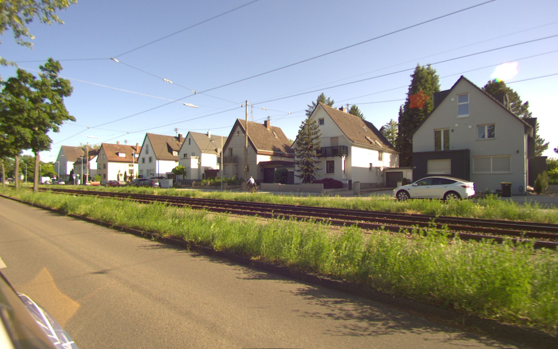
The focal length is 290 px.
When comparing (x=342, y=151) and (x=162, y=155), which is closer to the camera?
(x=342, y=151)

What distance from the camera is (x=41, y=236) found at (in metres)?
8.72

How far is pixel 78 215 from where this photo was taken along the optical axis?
38.8 feet

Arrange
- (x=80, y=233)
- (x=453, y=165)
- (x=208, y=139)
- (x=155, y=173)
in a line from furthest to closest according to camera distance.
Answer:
(x=155, y=173), (x=208, y=139), (x=453, y=165), (x=80, y=233)

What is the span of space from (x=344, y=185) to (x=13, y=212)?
89.5 ft

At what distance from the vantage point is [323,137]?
34922 millimetres

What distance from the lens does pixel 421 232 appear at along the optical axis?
28.3 feet

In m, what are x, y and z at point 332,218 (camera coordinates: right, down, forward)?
(2.56, 1.95, 12.83)

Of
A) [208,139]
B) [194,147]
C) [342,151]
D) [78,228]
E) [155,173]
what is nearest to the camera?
[78,228]

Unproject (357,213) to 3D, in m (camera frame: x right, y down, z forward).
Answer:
(3.79, 1.77, 13.34)

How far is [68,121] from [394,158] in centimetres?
3997

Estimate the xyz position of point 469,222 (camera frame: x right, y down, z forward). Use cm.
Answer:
(691, 167, 1028)

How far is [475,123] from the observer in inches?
977

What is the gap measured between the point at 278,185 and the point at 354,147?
9622 mm

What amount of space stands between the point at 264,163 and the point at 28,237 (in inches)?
1410

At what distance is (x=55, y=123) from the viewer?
25.3 meters

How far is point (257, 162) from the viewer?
139 ft

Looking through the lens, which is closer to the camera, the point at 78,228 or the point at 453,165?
the point at 78,228

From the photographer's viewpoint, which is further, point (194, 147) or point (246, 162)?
point (194, 147)

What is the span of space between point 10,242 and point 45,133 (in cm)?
2184

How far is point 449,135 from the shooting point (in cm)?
2603

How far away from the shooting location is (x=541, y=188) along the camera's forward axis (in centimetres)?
2325

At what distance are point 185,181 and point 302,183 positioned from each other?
26.6 metres
